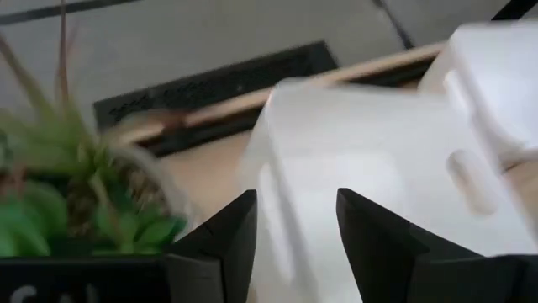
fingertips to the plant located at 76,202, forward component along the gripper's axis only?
27 mm forward.

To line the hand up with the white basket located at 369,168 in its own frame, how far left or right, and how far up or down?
It's 77 mm right and 39 mm down in the gripper's frame.

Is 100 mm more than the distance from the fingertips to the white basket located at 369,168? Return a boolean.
false

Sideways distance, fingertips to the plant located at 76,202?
About 112 mm left, I think.

